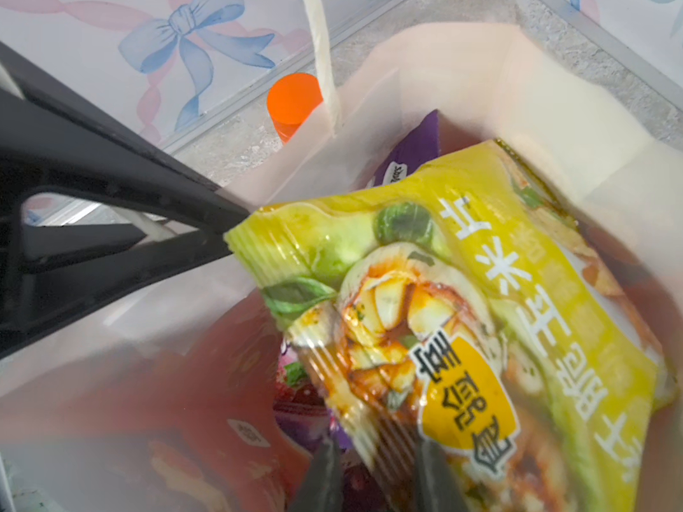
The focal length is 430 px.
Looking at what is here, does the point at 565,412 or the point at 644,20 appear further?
the point at 644,20

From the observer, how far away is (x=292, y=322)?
107 mm

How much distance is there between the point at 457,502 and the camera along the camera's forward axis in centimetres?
7.4

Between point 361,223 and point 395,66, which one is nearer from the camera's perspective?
point 361,223

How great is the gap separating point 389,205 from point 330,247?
2.1 cm

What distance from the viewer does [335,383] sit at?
102 millimetres

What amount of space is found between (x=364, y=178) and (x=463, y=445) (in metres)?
0.109

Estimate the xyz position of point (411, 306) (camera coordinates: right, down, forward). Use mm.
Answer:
(18, 12, 106)

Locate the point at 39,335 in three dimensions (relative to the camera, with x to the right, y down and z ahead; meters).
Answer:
(-0.078, 0.019, 0.121)

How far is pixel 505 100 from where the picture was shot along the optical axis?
0.496ft

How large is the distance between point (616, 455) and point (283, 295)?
9.3cm

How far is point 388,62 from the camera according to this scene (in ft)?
0.494

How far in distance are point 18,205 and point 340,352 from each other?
0.253 feet

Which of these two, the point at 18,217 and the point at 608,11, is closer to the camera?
the point at 18,217

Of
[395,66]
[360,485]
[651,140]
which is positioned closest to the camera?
[360,485]

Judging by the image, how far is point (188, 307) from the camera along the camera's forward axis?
170 mm

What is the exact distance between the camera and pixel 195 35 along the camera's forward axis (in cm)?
47.3

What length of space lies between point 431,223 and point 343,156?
0.055 meters

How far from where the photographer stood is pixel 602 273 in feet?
0.442

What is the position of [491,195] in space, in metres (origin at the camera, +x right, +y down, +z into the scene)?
(0.048, -0.018, 0.131)

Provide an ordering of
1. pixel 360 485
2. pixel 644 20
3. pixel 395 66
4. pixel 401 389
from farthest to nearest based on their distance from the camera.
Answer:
1. pixel 644 20
2. pixel 395 66
3. pixel 401 389
4. pixel 360 485

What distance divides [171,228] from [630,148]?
15.1 centimetres

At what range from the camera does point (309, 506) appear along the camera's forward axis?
0.069 m
